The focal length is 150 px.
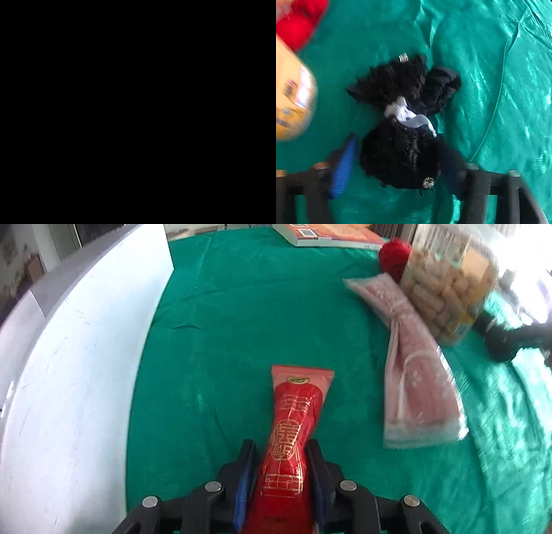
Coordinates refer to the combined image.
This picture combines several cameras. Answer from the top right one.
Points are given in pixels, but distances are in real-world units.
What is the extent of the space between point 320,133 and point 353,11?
17.0 cm

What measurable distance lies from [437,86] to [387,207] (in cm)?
12.0

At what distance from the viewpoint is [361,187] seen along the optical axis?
12.6 cm

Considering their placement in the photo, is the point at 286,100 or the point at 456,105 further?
the point at 456,105

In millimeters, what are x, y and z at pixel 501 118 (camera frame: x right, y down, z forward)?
(93, 9, 142)

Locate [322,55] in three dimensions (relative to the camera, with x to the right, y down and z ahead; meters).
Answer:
(-0.110, -0.068, 0.152)

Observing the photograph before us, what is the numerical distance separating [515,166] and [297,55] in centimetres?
30.2

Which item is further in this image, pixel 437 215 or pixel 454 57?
pixel 454 57

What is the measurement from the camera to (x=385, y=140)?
10.4cm

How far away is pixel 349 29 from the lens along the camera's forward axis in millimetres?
160

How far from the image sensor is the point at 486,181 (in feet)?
0.221

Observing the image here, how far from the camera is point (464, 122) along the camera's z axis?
0.139m

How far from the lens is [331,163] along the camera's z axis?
74mm

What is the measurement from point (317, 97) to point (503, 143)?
203mm

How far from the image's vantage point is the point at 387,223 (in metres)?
0.119

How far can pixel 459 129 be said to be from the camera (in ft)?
0.453

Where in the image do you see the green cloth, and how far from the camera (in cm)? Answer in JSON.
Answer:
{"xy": [508, 56], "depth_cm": 15.7}

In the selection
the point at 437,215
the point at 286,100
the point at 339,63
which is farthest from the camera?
the point at 339,63
